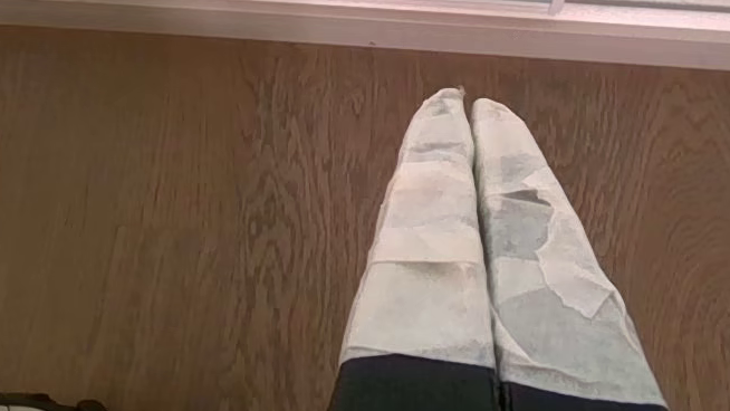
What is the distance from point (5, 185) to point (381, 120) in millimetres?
407

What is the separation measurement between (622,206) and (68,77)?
626 millimetres

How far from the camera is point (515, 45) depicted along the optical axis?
78.8 centimetres

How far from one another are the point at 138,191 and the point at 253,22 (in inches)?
8.69

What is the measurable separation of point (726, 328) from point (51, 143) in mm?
736

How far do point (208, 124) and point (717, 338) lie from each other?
0.578 meters

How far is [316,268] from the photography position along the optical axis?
0.749 meters

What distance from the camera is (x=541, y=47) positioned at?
788 mm

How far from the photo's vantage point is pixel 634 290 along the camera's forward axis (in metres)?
0.736

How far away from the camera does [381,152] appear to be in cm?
78.2

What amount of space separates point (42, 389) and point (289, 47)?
0.433m

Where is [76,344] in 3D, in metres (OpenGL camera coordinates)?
(-0.283, -0.136, -0.735)

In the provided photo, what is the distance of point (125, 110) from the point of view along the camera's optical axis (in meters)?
0.805

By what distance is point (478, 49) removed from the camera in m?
0.802

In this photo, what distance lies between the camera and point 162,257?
29.81 inches

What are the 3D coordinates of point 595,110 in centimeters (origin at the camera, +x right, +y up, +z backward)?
(25.8, 10.6, -78.7)

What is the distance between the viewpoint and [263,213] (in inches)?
30.20

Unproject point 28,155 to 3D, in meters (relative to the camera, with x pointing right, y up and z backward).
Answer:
(-0.361, 0.055, -0.792)
